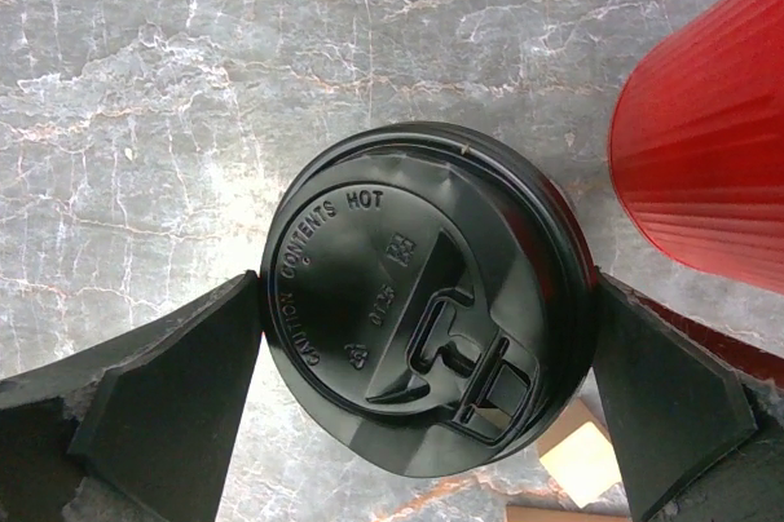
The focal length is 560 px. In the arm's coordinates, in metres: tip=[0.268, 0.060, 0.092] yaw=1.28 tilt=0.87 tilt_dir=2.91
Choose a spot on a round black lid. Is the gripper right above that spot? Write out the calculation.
Round black lid: at (428, 271)
Spot straight below the gripper: (422, 285)
Error right in the image ≈ 0.003 m
Error up in the image ≈ 0.006 m
Image right, in the arm's axes = (cos(yaw), sin(yaw)) = (cos(1.28), sin(1.28)) = (0.287, 0.958)
Image up, in the arm's axes = (-sin(yaw), cos(yaw)) = (-0.958, 0.287)
Move = error right · image right + error up · image up = 0.003 · (0.287, 0.958) + 0.006 · (-0.958, 0.287) = (-0.005, 0.005) m
New position = tip + move = (0.268, 0.060) + (-0.005, 0.005) = (0.263, 0.065) m
Distance to move = √((-0.005)² + 0.005²) = 0.007 m
Lined up (within 0.02 m)? 0.007 < 0.02, so yes
